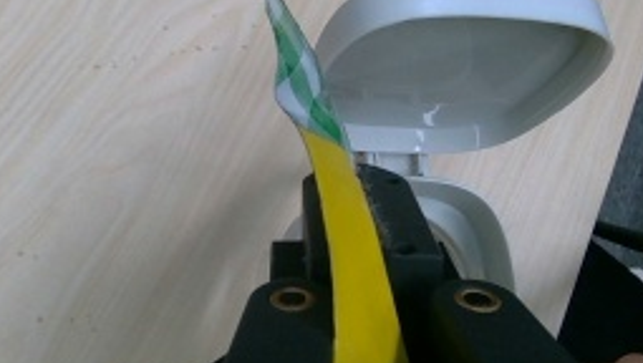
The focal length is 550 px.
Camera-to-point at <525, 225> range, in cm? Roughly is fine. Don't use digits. Thirty-one centimetres
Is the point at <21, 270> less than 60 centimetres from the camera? Yes
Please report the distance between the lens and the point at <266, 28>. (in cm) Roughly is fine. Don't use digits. Thirty-one centimetres
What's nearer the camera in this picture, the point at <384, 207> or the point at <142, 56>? The point at <384, 207>
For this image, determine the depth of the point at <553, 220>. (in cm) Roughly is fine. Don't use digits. Thirty-one centimetres
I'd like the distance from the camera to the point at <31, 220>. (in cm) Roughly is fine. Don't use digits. Twenty-six centimetres
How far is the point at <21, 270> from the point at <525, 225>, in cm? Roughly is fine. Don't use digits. Twenty-six centimetres
